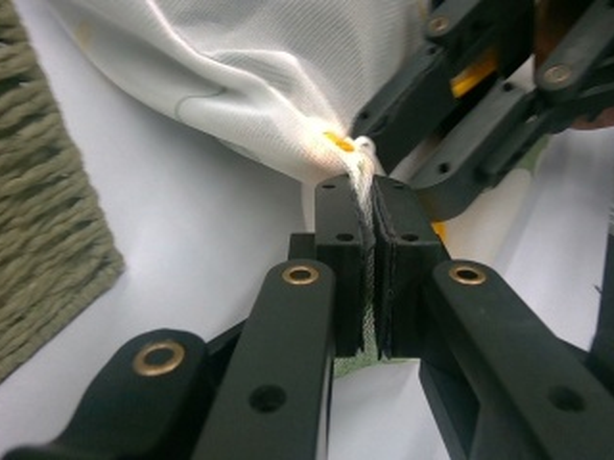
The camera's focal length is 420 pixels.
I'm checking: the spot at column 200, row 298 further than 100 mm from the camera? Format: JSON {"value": true}
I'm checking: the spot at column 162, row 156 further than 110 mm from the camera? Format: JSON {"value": true}
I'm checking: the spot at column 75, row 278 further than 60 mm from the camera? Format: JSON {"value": true}
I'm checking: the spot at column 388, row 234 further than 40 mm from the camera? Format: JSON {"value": true}
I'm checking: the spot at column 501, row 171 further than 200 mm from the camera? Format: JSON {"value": false}
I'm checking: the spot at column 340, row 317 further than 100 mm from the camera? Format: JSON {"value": false}
